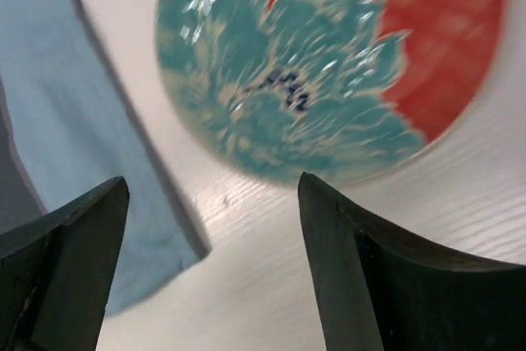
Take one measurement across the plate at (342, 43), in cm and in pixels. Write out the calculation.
True size ≈ 20.6 cm
Edges: (155, 41), (498, 41)
Size in pixels = 498 − 155 = 343 px
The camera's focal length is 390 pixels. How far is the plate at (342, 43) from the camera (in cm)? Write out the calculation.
Distance = focal length × true size / size in pixels = 390 × 20.6 / 343 = 23.4 cm
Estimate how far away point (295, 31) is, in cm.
25.4
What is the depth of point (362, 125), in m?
0.231
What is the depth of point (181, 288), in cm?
29.2
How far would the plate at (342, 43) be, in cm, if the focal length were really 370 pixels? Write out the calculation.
Distance = focal length × true size / size in pixels = 370 × 20.6 / 343 = 22.2 cm
